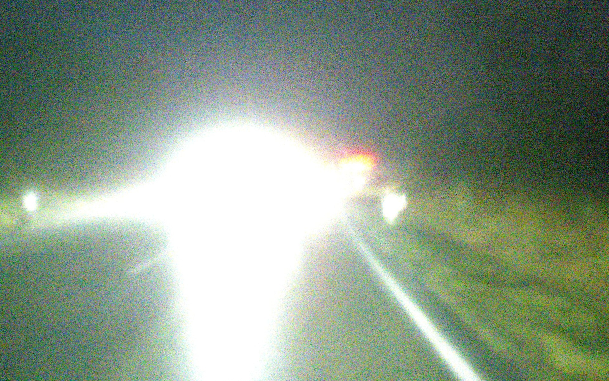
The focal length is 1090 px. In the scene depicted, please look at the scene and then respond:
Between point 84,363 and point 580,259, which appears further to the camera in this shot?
point 580,259

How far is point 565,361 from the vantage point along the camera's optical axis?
28.0ft

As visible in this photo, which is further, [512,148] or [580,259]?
[512,148]

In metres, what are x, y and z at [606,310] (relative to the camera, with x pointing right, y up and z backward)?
(3.60, -1.46, -12.85)

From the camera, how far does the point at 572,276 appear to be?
16.7m

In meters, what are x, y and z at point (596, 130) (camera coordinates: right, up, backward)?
(5.28, 1.01, -19.54)

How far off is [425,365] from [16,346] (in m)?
3.51

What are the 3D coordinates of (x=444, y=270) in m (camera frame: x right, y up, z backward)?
(2.11, -1.23, -16.07)

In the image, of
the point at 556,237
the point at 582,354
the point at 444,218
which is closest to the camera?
the point at 582,354

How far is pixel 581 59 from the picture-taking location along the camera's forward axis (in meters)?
18.9

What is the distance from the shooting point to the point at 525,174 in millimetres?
24858

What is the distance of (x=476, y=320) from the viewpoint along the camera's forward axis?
11019mm

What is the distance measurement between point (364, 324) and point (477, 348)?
1.56 meters

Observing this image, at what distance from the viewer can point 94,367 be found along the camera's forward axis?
8.52 metres

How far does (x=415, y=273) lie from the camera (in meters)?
16.3

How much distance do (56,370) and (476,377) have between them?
314cm

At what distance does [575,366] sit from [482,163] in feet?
64.8

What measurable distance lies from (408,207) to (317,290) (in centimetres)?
1513

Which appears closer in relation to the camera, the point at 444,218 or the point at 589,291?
the point at 589,291

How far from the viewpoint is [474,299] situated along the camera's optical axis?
12642 millimetres

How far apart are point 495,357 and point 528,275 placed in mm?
7804

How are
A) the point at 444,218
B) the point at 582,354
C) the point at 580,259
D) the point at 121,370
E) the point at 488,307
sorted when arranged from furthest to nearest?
1. the point at 444,218
2. the point at 580,259
3. the point at 488,307
4. the point at 582,354
5. the point at 121,370

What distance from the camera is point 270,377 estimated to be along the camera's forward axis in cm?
810
